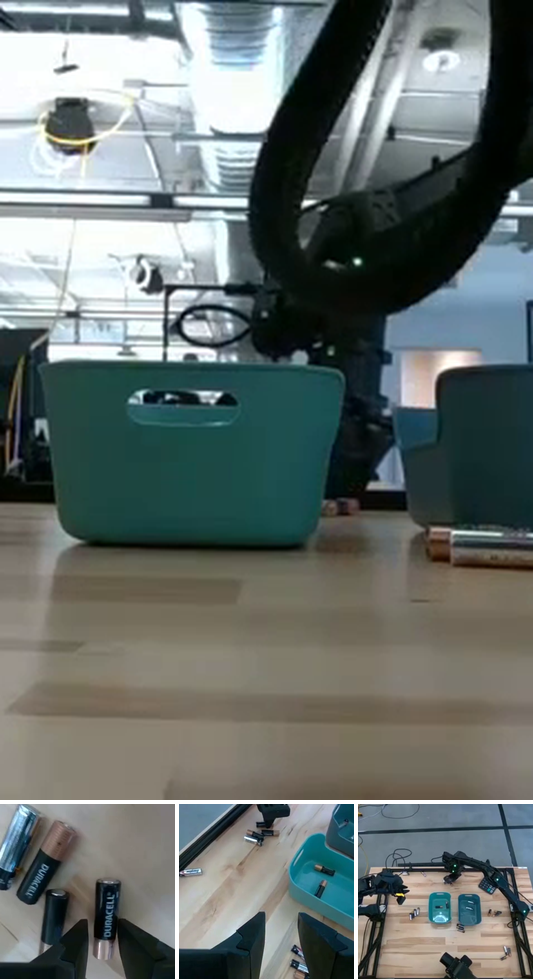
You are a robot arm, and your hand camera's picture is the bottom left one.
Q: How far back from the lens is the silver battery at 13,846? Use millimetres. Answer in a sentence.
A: The depth of the silver battery at 13,846 is 88 millimetres.
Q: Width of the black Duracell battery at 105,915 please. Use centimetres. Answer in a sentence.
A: The span of the black Duracell battery at 105,915 from edge to edge is 1.2 centimetres.
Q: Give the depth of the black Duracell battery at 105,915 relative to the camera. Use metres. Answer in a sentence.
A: Along the camera's viewing axis, the black Duracell battery at 105,915 is 0.096 metres out.
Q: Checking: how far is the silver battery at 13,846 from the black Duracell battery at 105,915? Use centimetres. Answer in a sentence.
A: The 3D distance between the silver battery at 13,846 and the black Duracell battery at 105,915 comes to 5.9 centimetres.
